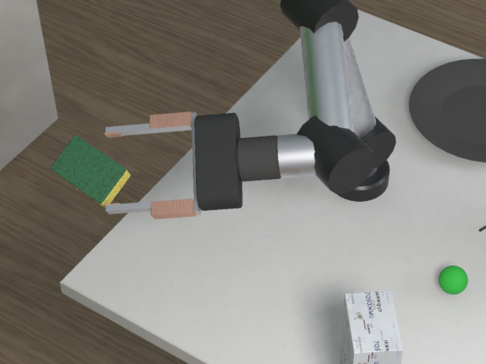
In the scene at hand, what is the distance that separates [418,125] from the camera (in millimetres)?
1983

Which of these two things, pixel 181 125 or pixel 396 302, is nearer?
pixel 181 125

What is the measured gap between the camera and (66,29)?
3.340 metres

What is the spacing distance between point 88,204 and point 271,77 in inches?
36.10

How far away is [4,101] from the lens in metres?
2.857

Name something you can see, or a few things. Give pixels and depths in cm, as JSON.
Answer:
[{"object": "ball", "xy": [452, 280], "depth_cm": 173.1}]

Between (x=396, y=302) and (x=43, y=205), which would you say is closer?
(x=396, y=302)

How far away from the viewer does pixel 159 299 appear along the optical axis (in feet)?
5.797

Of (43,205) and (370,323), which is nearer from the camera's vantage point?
(370,323)

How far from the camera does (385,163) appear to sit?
1.901 meters

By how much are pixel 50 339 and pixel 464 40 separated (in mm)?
1427

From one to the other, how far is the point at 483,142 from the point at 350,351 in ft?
1.945

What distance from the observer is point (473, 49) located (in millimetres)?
3242

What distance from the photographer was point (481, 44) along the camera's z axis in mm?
3256

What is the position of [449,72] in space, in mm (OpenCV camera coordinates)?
(361, -191, 2079)

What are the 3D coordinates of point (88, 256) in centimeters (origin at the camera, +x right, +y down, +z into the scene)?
(-23.7, 11.5, 182.6)

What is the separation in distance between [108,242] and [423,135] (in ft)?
1.793

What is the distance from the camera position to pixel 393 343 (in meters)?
1.491
